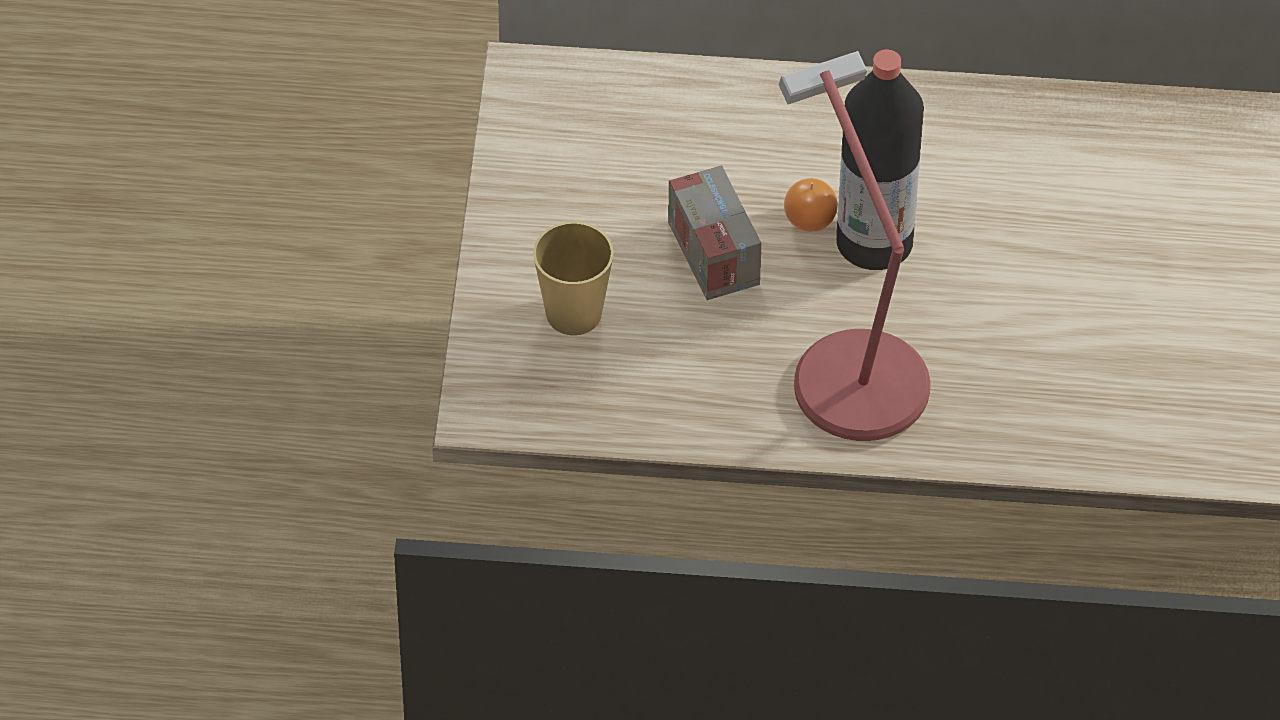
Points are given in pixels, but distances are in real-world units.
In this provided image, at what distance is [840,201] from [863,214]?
40 mm

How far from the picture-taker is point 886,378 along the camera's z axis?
17.463 feet

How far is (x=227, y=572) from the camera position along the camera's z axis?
242.93 inches

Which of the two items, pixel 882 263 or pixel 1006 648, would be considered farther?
pixel 882 263

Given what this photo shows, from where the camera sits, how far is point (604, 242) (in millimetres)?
5333

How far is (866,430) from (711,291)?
10.22 inches

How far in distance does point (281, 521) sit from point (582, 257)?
3.252 feet

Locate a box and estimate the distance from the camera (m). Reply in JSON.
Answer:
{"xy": [714, 232], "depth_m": 5.374}

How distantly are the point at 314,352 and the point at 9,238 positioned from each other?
46.4 centimetres

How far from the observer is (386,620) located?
241.18 inches

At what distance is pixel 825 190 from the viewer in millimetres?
5442

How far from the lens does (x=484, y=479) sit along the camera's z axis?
20.548 ft

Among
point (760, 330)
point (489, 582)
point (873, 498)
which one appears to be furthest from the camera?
point (873, 498)

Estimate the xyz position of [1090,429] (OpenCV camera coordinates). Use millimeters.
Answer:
(498, 77, 5303)

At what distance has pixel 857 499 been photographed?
6246mm

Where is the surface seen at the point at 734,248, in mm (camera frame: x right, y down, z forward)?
(106, -125, 5360)

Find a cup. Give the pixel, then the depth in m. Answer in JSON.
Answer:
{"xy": [573, 275], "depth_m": 5.395}

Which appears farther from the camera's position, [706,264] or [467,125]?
[467,125]

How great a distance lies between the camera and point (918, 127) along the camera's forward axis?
527.5 cm
